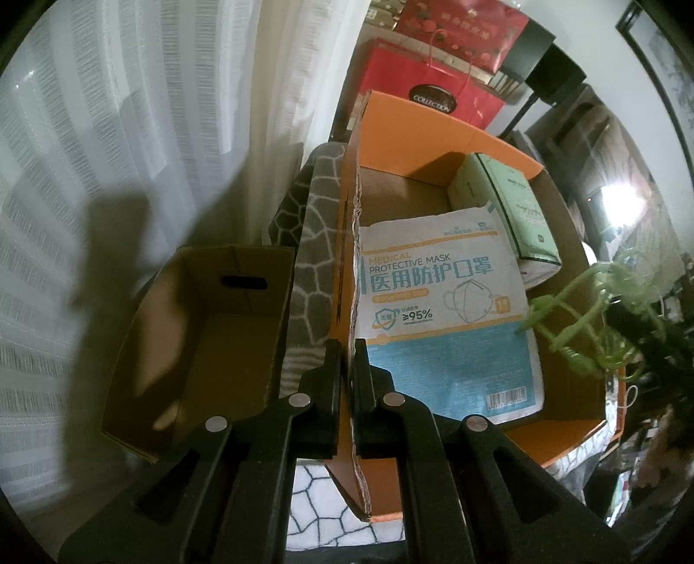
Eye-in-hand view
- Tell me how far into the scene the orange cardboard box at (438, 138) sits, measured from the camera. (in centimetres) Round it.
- 24 cm
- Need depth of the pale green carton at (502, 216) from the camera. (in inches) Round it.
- 8 in
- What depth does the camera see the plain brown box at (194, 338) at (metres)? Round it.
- 0.40 m
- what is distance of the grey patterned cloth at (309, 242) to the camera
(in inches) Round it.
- 9 in
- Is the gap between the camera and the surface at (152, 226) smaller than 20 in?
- yes
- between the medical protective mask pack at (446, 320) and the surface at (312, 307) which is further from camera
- the surface at (312, 307)
